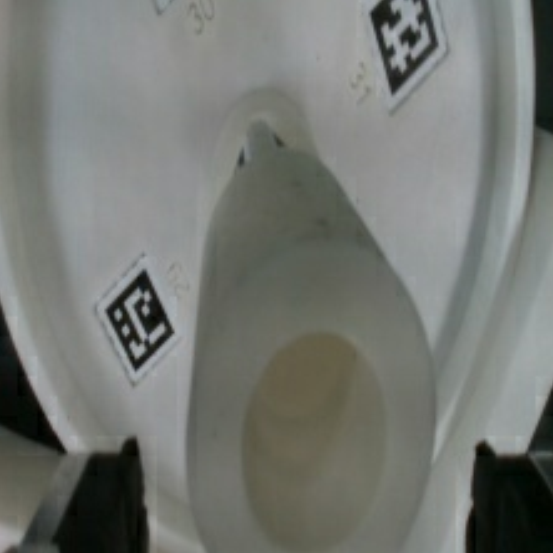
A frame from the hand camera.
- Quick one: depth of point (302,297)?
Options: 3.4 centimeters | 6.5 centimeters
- 6.5 centimeters
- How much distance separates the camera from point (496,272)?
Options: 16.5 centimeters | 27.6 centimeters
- 16.5 centimeters
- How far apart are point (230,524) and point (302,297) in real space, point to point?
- 2.7 centimeters
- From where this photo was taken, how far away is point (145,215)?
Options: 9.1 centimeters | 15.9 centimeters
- 15.9 centimeters
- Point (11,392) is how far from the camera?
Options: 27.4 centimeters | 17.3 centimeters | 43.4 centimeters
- 17.3 centimeters
